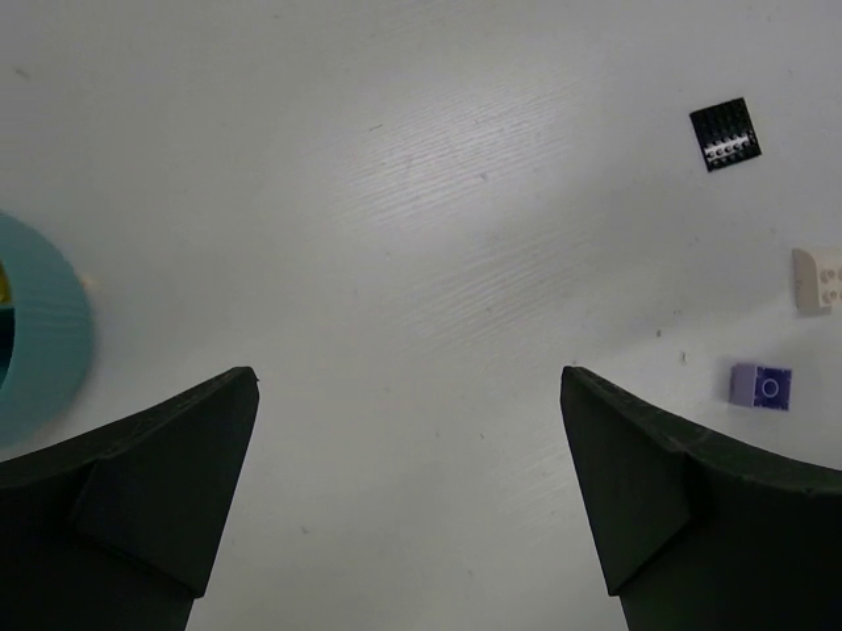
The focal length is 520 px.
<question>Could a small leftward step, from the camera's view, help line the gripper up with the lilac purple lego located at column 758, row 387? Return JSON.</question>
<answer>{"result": "no"}</answer>
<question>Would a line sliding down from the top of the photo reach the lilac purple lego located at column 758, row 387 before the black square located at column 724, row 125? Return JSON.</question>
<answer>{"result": "no"}</answer>
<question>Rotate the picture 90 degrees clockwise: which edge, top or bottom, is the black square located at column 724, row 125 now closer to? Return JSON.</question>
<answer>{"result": "bottom"}</answer>
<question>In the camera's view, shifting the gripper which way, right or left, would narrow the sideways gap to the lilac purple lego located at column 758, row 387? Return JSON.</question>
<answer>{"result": "right"}</answer>
